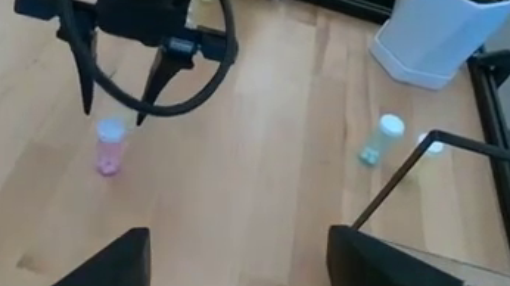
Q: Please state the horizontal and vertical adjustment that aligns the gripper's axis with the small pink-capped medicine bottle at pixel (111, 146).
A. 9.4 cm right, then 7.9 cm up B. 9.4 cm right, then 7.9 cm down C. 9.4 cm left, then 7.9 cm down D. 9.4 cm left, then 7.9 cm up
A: C
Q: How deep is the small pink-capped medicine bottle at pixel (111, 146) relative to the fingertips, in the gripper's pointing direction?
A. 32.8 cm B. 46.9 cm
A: A
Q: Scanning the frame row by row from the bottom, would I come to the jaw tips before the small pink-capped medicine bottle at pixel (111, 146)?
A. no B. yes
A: B
